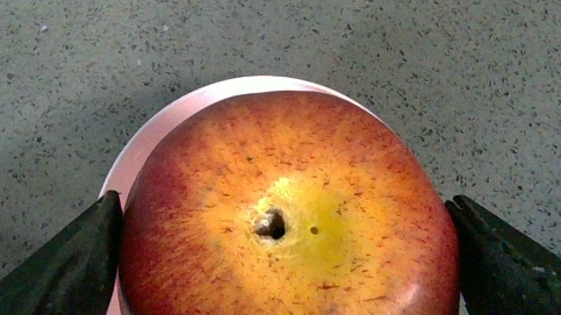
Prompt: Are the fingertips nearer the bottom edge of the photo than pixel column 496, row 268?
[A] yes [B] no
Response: B

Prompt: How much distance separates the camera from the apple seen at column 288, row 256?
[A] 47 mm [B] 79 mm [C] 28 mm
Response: B

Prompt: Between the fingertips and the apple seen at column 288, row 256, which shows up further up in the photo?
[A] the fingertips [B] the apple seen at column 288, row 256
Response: A

